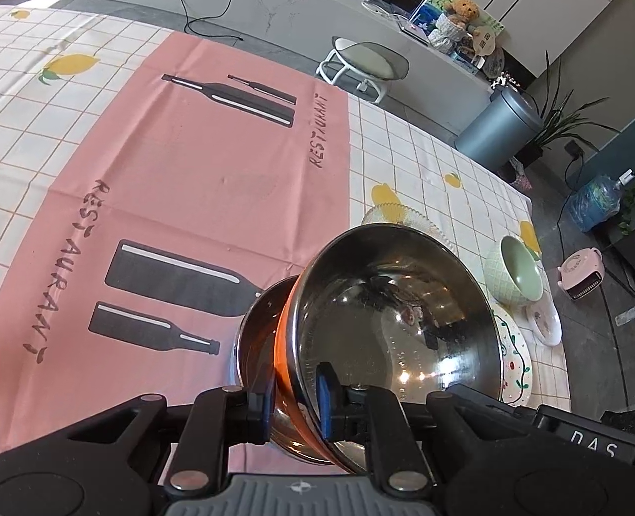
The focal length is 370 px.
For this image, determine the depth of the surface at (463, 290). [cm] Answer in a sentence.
From the viewpoint of this photo, the surface at (463, 290) is 19.5 centimeters away.

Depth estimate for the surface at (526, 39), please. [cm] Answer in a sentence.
The photo places the surface at (526, 39) at a depth of 137.9 centimeters.

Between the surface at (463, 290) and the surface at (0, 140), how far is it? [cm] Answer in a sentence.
As the crow flies, the surface at (0, 140) to the surface at (463, 290) is 41.4 centimeters.

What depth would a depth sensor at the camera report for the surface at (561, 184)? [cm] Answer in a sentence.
The camera depth at the surface at (561, 184) is 205.3 centimeters.

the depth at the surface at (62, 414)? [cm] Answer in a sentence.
The distance from the camera to the surface at (62, 414) is 18.5 centimeters.

